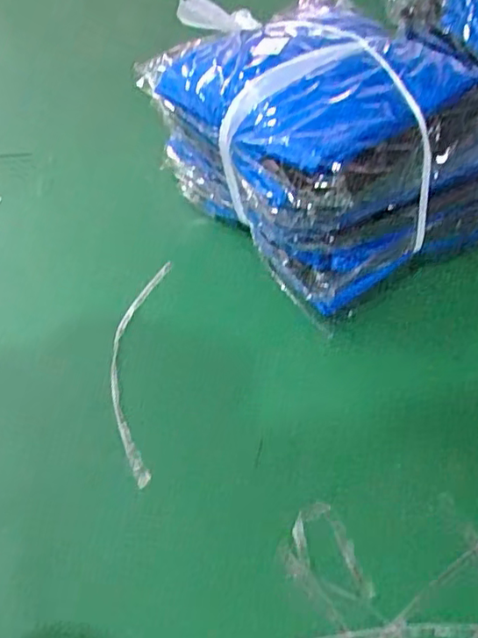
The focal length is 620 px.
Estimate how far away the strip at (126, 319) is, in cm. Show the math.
Edge pixels: (160, 267), (139, 489)
Real span ≈ 22.1 cm
Span in pixels = sqrt((160 - 139)^2 + (489 - 267)^2) = 223 px
Distance from the camera = focal length * real span / span in pixels = 620 * 22.1 / 223 = 61.4 cm
